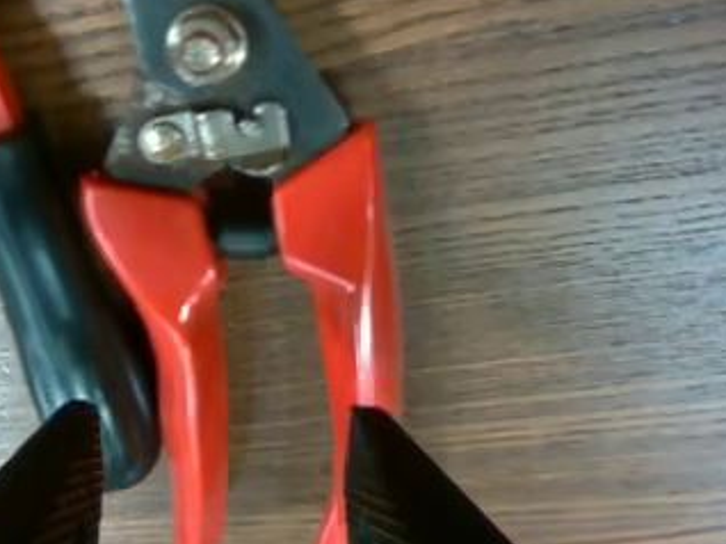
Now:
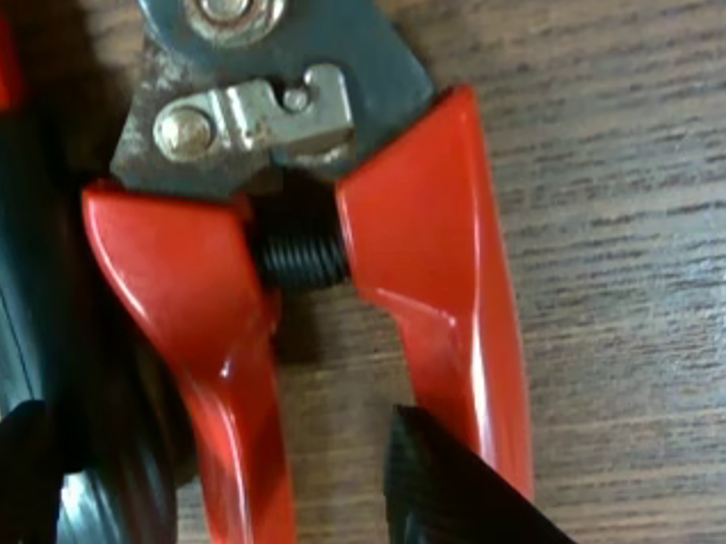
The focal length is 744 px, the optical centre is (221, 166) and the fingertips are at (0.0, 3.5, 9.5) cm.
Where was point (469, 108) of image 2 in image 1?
[371, 139]
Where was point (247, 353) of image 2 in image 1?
[201, 304]
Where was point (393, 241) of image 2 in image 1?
[312, 230]
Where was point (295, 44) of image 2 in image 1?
[250, 86]
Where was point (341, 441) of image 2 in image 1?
[272, 365]
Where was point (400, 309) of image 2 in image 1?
[314, 279]
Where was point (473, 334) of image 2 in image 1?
[365, 301]
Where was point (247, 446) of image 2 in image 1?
[198, 372]
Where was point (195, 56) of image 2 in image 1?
[175, 86]
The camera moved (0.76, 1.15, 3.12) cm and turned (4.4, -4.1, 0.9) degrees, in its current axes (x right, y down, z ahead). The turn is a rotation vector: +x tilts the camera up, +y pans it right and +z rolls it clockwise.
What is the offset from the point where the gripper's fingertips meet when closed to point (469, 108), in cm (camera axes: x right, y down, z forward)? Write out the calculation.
In image 1: (371, 139)
Lens distortion: small
Corrected for the turn = (371, 139) rotated by (-4.4, 4.1, -0.9) degrees = (427, 193)
Shift in y = 193 − 108 = 85 px
Pixels from centre = 193 − 166 = 27 px
Depth = (focal length × move down − pixels from centre × move ahead) ÷ shift = (744 × 1.15 − 27 × 3.12) ÷ 85 = (855.6 − 84.24) ÷ 85 = 771.36 ÷ 85 = 9.1 cm
Right of the camera = (x − centre x) × depth ÷ focal length = (469 − 221) × 9.1 ÷ 744 = 3.0 cm
Down from the camera = (y − centre y) × depth ÷ focal length = (108 − 166) × 9.1 ÷ 744 = -0.7 cm
From the fingertips = (right, down, depth) − fingertips = (3.0, -0.7, 9.1) − (0.0, 3.5, 9.5) = (3.0, -4.2, -0.4) cm
Between the fingers? no
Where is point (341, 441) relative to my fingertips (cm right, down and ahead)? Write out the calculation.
In image 1: (272, 365)
Lens distortion: too large to triangulate
Estimated depth ≈ 11.6 cm
Right of the camera = (x − centre x) × depth ÷ focal length = (341 − 221) × 11.6 ÷ 744 = 1.9 cm
Down from the camera = (y − centre y) × depth ÷ focal length = (441 − 166) × 11.6 ÷ 744 = 4.3 cm
From the fingertips = (right, down, depth) − fingertips = (1.9, 4.3, 11.6) − (0.0, 3.5, 9.5) = (1.9, 0.8, 2.1) cm
Between the fingers? no
